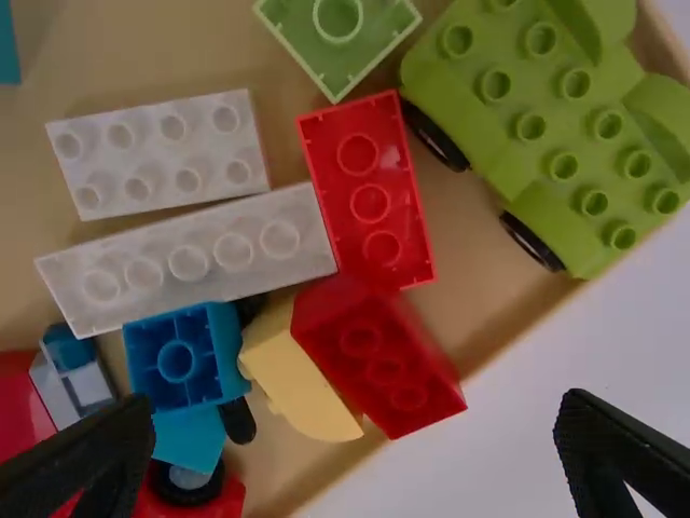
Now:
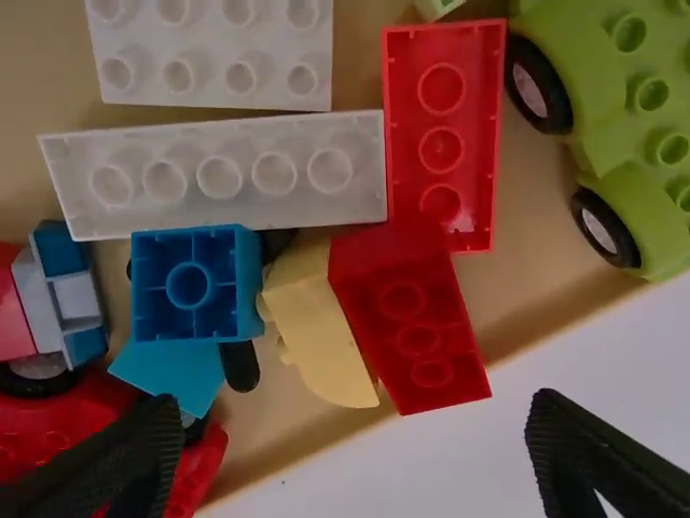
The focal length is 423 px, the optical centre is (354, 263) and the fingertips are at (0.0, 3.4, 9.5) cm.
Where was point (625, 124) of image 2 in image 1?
[518, 154]
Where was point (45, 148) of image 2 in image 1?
[41, 267]
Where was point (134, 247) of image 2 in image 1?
[125, 337]
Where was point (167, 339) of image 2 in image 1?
[166, 410]
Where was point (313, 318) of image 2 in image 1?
[287, 370]
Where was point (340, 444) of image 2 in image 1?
[345, 476]
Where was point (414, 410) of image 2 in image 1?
[401, 433]
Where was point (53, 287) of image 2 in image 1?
[68, 381]
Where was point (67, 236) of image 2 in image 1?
[71, 336]
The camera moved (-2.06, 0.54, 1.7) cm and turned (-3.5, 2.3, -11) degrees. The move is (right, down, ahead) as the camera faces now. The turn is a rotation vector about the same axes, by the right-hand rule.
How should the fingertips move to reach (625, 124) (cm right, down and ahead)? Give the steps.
In image 1: (518, 154)
Lens distortion: small
Corrected for the turn = (518, 154) rotated by (3.5, -2.3, 11) degrees = (521, 160)
Shift in x = 521 - 625 = -104 px
Pixels from centre = 521 - 354 = 167 px
Depth = (focal length × move right - pixels from centre × move ahead) / shift = (423 × (-2.06) - 167 × 1.7) / (-104) = (-871.38 - 283.9) / (-104) = -1155.28 / (-104) = 11.1 cm
Right of the camera = (x - centre x) × depth / focal length = (625 - 354) × 11.1 / 423 = 7.1 cm
Down from the camera = (y - centre y) × depth / focal length = (124 - 263) × 11.1 / 423 = -3.6 cm
From the fingertips = (right, down, depth) - fingertips = (7.1, -3.6, 11.1) - (0.0, 3.4, 9.5) = (7.1, -7.0, 1.6) cm
Would the fingertips close on that exact spot? no
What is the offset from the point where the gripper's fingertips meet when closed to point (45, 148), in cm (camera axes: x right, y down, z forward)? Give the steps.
In image 1: (41, 267)
Lens distortion: small
Corrected for the turn = (41, 267) rotated by (3.5, -2.3, 11) degrees = (20, 177)
Shift in y = 177 - 148 = 29 px
Pixels from centre = 177 - 263 = -86 px
Depth = (focal length × move down - pixels from centre × move ahead) / shift = (423 × 0.54 - (-86) × 1.7) / 29 = (228.42 - (-146.2)) / 29 = 374.62 / 29 = 12.9 cm
Right of the camera ≈ -9.6 cm
Down from the camera ≈ -3.5 cm
From the fingertips = (right, down, depth) - fingertips = (-9.6, -3.5, 12.9) - (0.0, 3.4, 9.5) = (-9.6, -6.9, 3.4) cm
Would the fingertips close on that exact spot? no
